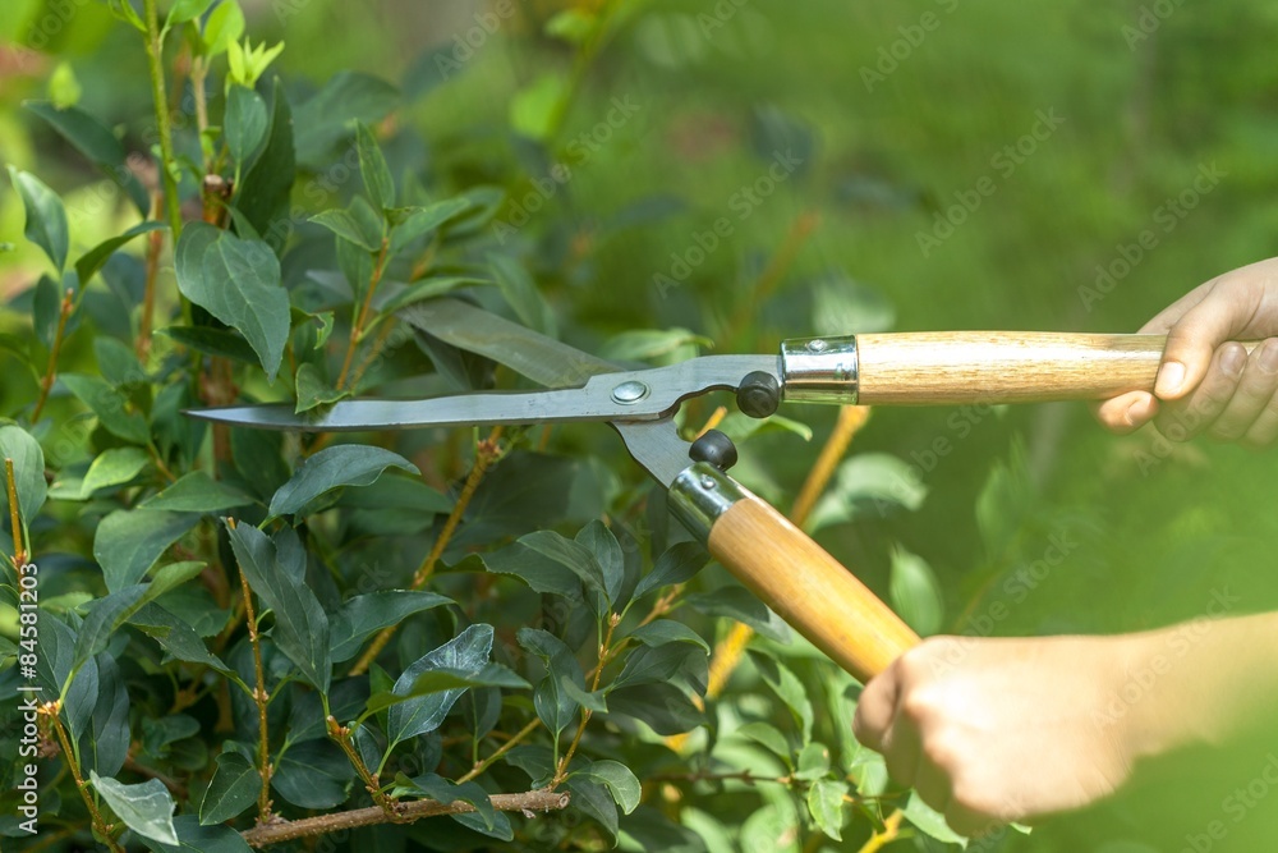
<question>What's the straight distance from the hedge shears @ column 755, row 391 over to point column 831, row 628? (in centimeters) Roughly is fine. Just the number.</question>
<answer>12</answer>
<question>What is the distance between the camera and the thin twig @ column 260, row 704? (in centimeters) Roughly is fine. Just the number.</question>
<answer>65</answer>
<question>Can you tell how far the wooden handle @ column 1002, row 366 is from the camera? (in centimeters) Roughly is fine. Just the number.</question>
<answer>72</answer>
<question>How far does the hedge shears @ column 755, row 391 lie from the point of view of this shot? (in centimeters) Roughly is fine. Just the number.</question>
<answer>72</answer>
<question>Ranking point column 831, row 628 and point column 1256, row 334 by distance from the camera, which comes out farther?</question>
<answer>point column 1256, row 334</answer>
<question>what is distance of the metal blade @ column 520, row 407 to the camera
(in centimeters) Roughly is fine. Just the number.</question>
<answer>72</answer>
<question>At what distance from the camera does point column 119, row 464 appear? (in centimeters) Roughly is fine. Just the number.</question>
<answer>73</answer>
